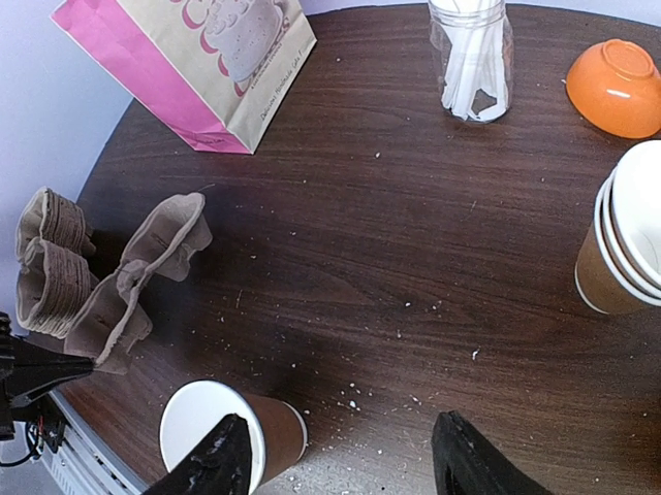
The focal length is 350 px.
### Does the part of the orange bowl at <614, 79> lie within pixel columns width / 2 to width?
Yes.

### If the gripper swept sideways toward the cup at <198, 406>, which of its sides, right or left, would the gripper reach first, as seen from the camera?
Right.

